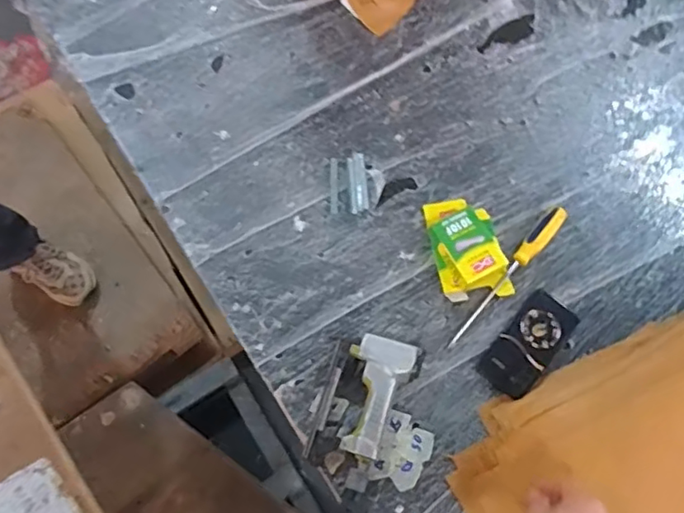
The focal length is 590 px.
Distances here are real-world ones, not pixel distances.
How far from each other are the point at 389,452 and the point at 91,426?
77.7cm

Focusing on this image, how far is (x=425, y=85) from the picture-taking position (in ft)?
3.419

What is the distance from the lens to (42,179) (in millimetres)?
1631

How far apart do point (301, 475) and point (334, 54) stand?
0.971 m

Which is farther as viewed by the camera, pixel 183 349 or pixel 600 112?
pixel 183 349

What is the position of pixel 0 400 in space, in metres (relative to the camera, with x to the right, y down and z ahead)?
(-0.323, 0.136, 0.558)

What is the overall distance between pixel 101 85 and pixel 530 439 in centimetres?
88.8

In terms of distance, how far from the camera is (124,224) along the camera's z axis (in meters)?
1.630

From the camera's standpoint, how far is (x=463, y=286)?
0.908 meters

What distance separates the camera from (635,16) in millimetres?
1096

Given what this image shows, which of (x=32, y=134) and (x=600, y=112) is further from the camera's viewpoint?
(x=32, y=134)

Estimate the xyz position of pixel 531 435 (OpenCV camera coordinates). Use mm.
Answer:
(234, 220, 727)

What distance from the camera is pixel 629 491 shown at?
0.725 metres

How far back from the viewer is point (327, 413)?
0.831m

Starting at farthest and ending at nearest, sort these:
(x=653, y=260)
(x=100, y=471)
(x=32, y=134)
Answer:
1. (x=32, y=134)
2. (x=100, y=471)
3. (x=653, y=260)

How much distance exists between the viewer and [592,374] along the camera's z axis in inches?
31.58

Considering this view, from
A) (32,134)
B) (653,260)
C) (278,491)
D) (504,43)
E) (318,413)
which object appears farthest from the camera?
(32,134)

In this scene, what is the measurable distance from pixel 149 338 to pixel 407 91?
0.852 m

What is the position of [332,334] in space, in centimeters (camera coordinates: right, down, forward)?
(-1.4, 11.8, 89.5)

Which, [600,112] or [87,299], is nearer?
[600,112]

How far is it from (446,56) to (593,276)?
0.462 metres

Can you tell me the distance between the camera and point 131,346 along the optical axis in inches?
56.47

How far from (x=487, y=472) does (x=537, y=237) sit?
1.194ft
